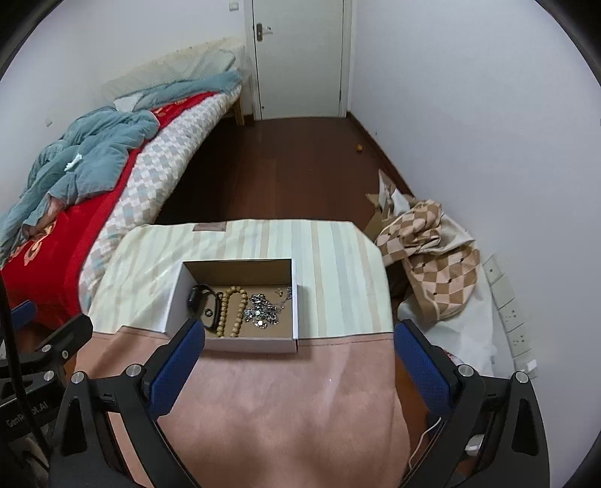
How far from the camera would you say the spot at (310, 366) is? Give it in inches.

11.8 inches

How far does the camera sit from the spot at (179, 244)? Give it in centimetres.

43.4 centimetres

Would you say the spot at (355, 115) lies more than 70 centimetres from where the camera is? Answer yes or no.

Yes

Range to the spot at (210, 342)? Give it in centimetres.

27.1 centimetres

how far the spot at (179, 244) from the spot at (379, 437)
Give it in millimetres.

493 millimetres

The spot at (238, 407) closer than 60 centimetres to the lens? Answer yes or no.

Yes

